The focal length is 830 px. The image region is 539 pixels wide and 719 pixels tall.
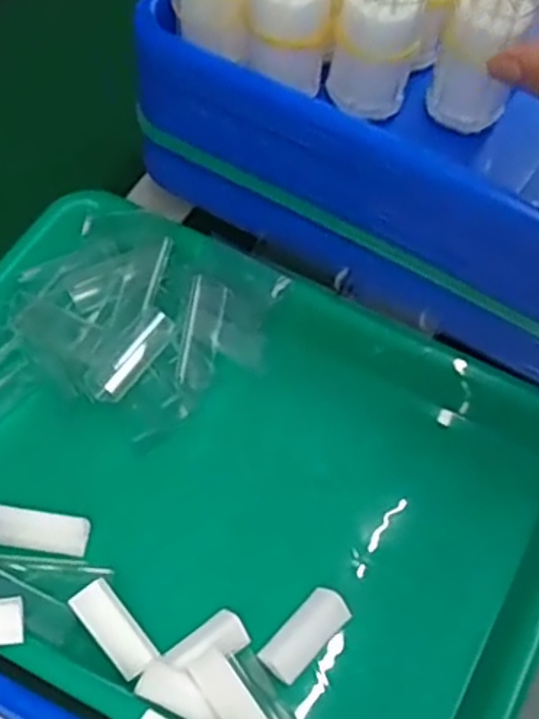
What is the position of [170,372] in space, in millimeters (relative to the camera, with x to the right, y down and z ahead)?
(-52, 8, 439)

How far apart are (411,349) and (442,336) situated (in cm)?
1.9

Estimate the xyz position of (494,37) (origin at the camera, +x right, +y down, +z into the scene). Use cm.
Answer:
(10.0, -14.1, 41.1)

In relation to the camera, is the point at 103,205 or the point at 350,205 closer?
the point at 350,205

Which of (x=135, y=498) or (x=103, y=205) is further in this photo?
(x=103, y=205)

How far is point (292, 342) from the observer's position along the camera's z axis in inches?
18.03

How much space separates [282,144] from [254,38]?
0.162ft

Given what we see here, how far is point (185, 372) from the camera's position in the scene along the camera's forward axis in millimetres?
440

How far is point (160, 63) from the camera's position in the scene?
1.472 feet

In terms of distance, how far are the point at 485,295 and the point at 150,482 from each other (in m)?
0.192

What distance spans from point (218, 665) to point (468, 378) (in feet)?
0.677

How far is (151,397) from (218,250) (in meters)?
0.092

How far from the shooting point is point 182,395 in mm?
437

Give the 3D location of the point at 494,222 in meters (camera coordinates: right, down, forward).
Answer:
(0.102, -0.060, 0.401)

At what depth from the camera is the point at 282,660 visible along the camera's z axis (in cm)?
36.2

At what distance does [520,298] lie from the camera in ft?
1.368

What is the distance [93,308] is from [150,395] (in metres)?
0.058

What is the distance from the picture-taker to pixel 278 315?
460 millimetres

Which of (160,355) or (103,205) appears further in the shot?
(103,205)

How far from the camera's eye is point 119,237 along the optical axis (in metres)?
0.469

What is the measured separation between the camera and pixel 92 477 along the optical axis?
415 mm
